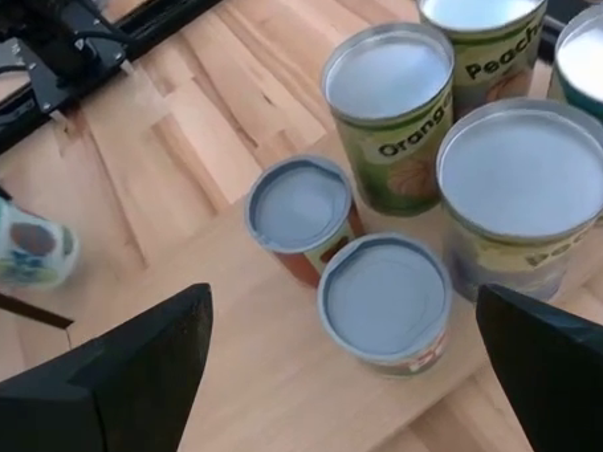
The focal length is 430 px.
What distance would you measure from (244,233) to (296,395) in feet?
0.40

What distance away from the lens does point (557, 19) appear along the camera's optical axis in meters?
0.37

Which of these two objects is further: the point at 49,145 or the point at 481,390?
the point at 49,145

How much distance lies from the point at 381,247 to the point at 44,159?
0.47m

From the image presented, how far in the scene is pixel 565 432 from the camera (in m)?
0.08

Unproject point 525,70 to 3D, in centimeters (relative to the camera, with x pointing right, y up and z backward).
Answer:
(13.0, 9.0, -24.5)

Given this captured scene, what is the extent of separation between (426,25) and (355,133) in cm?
6.8

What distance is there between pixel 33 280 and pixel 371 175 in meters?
0.28

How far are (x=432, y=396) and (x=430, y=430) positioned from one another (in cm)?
4.4

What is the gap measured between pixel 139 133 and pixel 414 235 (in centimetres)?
34.9

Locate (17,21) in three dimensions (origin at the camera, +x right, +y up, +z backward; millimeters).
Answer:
(-298, 215, -454)

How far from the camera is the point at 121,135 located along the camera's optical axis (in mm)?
497

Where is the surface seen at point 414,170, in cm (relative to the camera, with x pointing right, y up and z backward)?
(6.5, 3.2, -24.6)

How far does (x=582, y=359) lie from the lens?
7.1 cm

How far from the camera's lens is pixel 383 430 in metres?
0.23

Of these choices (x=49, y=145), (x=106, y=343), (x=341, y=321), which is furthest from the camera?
(x=49, y=145)

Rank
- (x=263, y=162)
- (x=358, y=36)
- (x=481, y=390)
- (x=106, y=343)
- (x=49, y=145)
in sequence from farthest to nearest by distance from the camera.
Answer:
(x=49, y=145)
(x=263, y=162)
(x=481, y=390)
(x=358, y=36)
(x=106, y=343)

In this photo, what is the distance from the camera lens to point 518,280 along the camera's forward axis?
0.649 ft

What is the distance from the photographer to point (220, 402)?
10.51 inches

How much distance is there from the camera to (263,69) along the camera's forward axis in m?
0.47

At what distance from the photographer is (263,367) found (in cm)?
26.9

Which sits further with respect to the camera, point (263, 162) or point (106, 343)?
point (263, 162)

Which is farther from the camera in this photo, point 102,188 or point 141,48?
point 141,48
